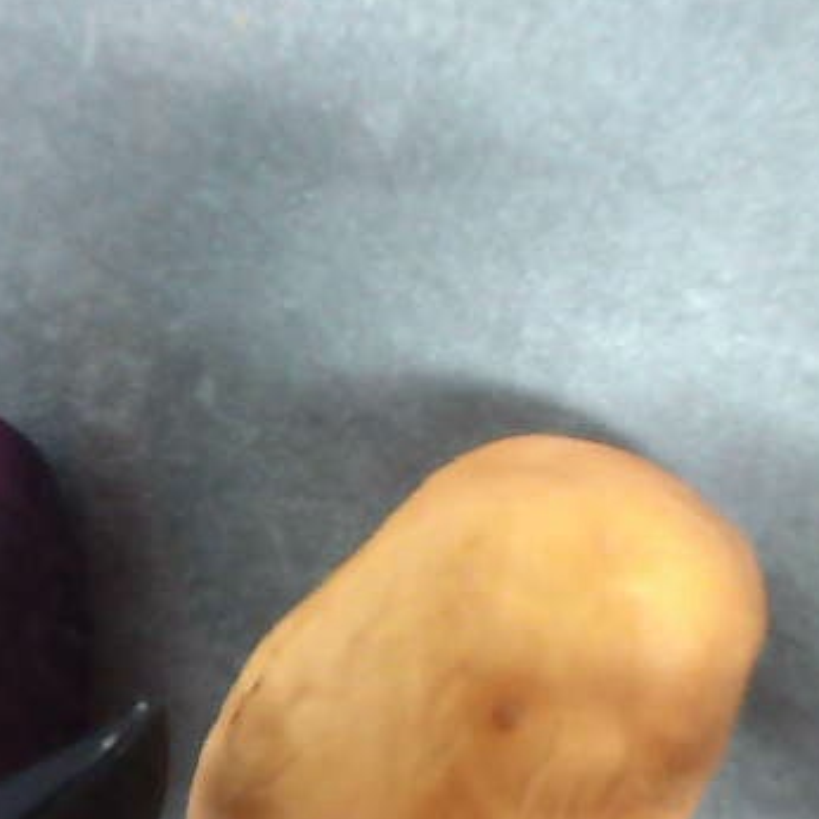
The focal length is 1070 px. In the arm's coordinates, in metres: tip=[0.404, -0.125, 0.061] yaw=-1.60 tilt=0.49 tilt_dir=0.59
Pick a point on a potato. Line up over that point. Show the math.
Potato: pixel (476, 742)
Going straight down, the gripper lands at: (528, 735)
Gap right in the picture: about -0.003 m
Gap up in the picture: about 0.001 m
Picture right, in the arm's axes = (cos(yaw), sin(yaw)) = (cos(-1.60), sin(-1.60)) = (-0.029, -1.000)
Picture up, in the arm's axes = (-sin(yaw), cos(yaw)) = (1.000, -0.029)
Move = gap right * picture right + gap up * picture up = -0.003 * (-0.029, -1.000) + 0.001 * (1.000, -0.029) = (0.001, 0.003) m
Target = tip + move = (0.404, -0.125) + (0.001, 0.003) = (0.405, -0.122) m
Length of the move = sqrt(0.001^2 + 0.003^2) = 0.003 m
Lined up already (within 0.02 m)? 0.003 < 0.02, so yes
